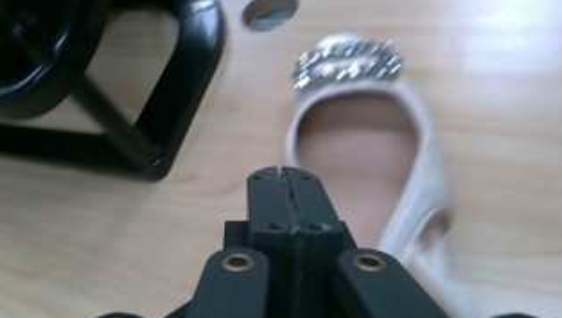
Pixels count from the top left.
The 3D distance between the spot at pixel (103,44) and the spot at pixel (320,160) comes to 10.6 inches.
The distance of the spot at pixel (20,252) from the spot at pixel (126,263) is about 3.7 inches.
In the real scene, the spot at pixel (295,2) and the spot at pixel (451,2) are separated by 4.6 inches, point to point.
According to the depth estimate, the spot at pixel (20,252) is 10.2 inches from the camera.
